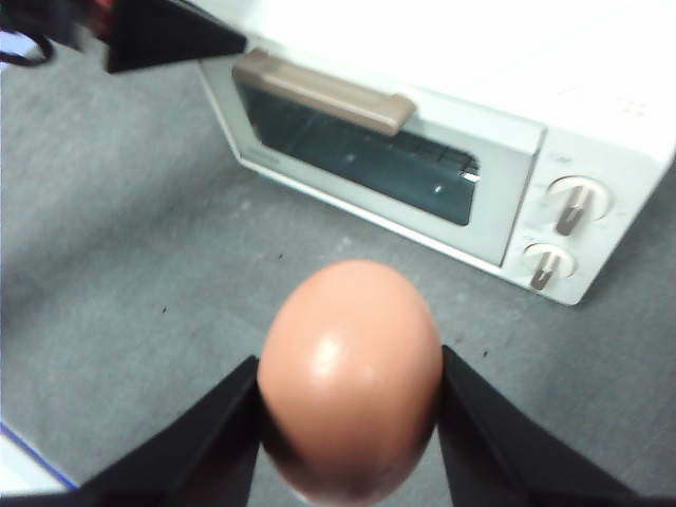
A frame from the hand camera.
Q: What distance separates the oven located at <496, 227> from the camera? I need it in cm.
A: It's roughly 36.9 cm from the lens.
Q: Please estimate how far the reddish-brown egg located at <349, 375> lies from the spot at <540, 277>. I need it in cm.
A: Straight line: 29.6 cm.
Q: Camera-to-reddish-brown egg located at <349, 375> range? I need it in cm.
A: It's about 9.1 cm away.
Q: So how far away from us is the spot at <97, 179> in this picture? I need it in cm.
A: The spot at <97, 179> sits about 56.1 cm away.
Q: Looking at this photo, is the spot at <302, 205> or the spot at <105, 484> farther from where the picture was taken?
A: The spot at <302, 205> is deeper.
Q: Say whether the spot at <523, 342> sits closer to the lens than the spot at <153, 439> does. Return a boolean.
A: False
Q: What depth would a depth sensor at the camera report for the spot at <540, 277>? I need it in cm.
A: About 35.1 cm from the camera.
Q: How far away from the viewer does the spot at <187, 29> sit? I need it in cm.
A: About 30.6 cm from the camera.
